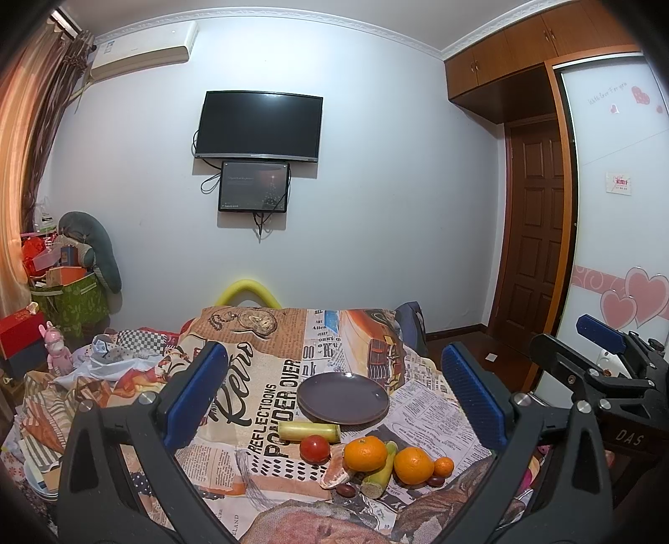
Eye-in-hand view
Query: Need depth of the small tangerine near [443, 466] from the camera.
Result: roughly 293 mm
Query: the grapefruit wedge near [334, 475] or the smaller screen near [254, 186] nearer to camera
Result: the grapefruit wedge
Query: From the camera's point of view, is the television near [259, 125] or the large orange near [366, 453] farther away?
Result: the television
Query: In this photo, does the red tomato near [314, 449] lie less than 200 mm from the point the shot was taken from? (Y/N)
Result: N
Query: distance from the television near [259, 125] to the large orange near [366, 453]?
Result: roughly 1539 mm
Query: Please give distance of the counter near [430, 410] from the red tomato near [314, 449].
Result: roughly 277 mm
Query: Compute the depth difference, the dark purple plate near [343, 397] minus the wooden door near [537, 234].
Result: roughly -1090 mm
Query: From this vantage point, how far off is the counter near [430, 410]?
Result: roughly 465 mm
